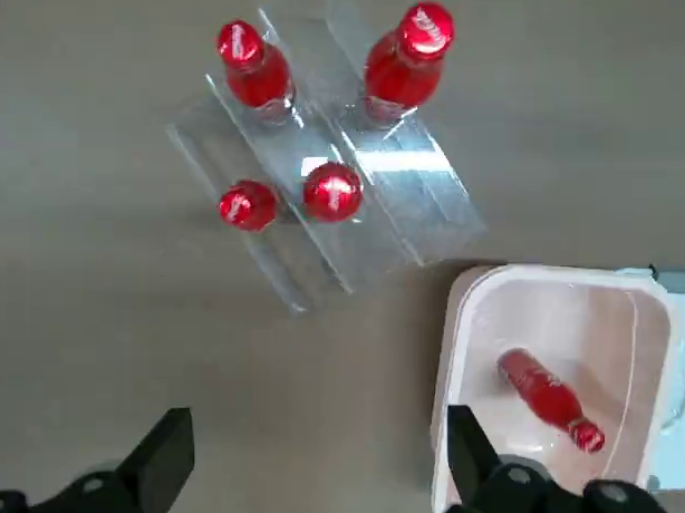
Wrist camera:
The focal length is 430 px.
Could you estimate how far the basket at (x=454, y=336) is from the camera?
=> 45.5 centimetres
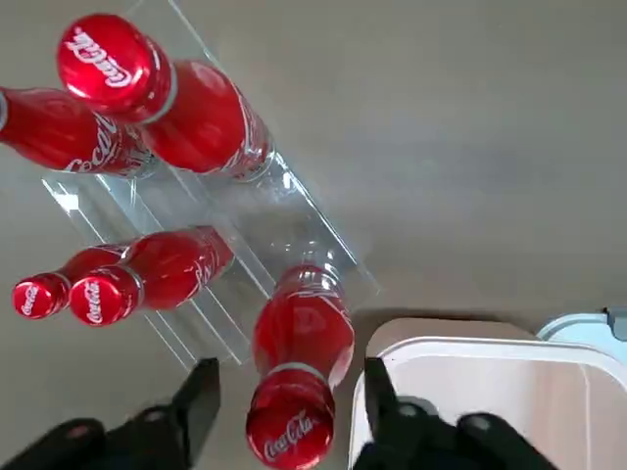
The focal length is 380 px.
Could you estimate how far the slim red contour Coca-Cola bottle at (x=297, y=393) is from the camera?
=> 12.0 centimetres
